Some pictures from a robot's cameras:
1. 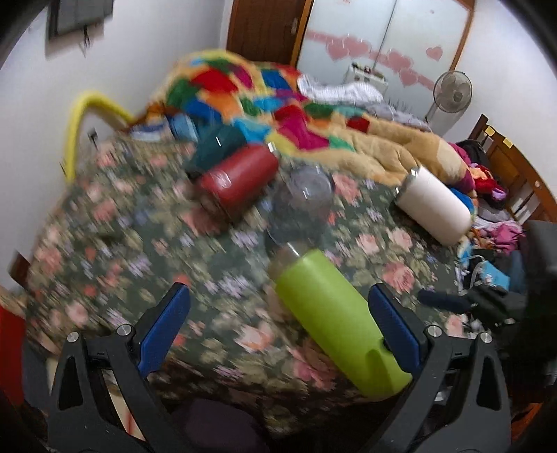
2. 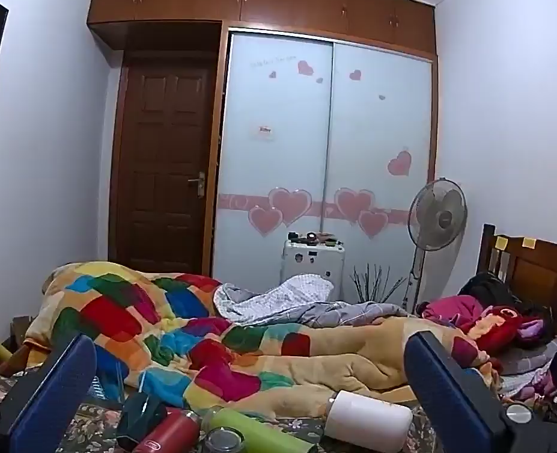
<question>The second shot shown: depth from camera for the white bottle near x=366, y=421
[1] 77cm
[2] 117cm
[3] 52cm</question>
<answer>[3]</answer>
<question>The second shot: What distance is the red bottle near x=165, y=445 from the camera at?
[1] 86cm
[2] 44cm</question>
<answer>[2]</answer>
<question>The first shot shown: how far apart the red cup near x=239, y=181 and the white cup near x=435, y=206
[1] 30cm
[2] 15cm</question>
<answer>[1]</answer>
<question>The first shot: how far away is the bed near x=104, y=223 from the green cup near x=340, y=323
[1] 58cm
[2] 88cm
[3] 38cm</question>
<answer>[3]</answer>
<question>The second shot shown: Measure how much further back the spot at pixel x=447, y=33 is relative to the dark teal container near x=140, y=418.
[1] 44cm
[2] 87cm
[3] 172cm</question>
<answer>[3]</answer>
